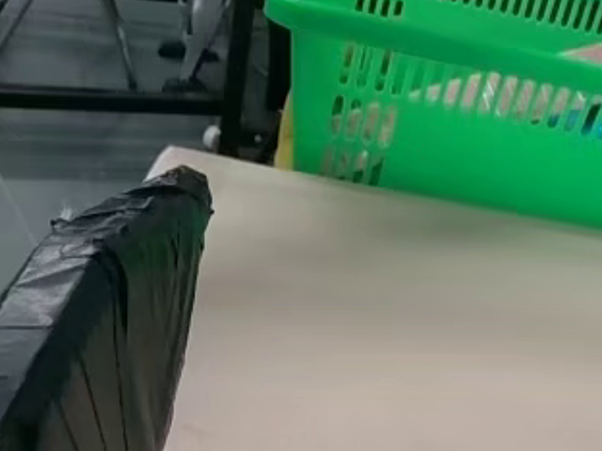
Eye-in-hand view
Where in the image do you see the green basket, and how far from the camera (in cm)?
[548, 91], 51.3 cm
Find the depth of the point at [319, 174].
58.4 cm
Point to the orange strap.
No orange strap visible
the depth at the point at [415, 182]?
56.7 cm
